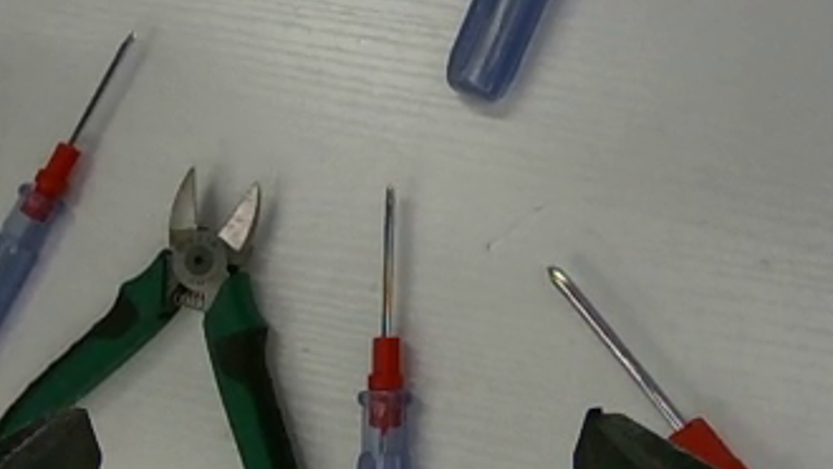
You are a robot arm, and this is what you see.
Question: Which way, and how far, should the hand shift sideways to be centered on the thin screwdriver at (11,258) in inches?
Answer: The TCP must translate sideways to align with the thin screwdriver at (11,258), by 4.1 in to the left.

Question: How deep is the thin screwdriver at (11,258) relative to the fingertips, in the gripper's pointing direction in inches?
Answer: The forward offset of the thin screwdriver at (11,258) from the gripper's fingertips along the gripper's pointing direction is 5.3 in.

